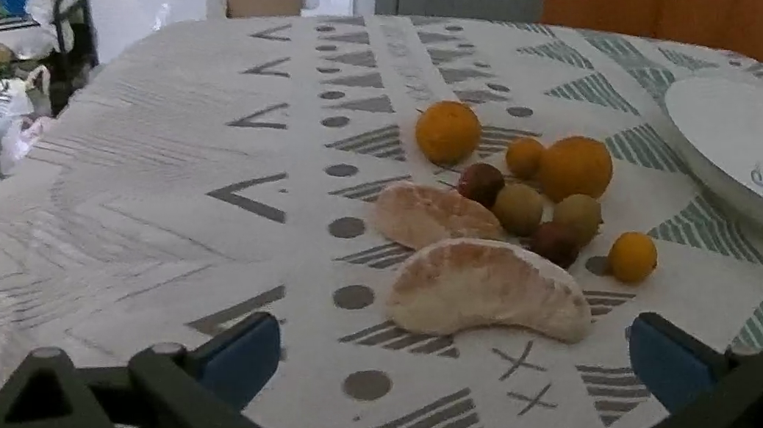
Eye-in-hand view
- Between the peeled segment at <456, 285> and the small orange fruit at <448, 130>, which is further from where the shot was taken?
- The small orange fruit.
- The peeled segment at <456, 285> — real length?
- 81 mm.
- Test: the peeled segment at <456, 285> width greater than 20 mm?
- Yes.
